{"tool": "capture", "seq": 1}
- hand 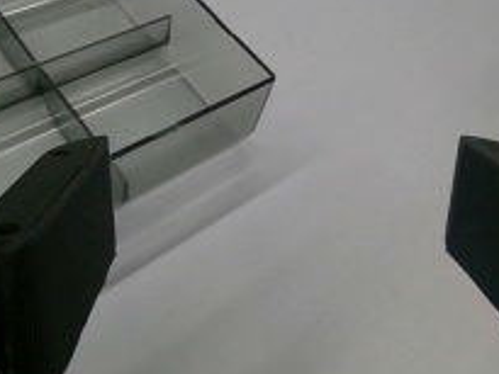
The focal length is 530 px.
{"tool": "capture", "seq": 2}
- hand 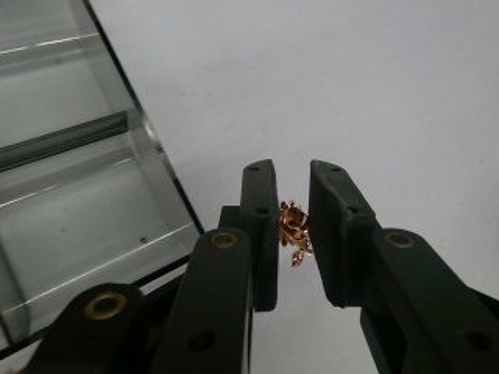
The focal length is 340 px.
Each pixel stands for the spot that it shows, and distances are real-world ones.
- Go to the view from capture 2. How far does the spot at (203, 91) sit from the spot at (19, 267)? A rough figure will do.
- 105 millimeters.
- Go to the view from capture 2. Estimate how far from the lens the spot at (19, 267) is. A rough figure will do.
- 128 millimeters.
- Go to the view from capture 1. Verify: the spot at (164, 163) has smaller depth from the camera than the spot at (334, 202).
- Yes.
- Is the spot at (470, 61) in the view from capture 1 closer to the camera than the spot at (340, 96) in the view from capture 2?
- No.
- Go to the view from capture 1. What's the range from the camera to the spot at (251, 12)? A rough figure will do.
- 265 millimeters.
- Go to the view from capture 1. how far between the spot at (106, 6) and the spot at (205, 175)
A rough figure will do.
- 105 millimeters.
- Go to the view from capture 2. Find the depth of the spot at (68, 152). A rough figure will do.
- 142 millimeters.
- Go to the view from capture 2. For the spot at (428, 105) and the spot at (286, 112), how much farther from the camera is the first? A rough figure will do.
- 35 millimeters.
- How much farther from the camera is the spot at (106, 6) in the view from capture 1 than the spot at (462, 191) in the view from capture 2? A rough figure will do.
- 48 millimeters.
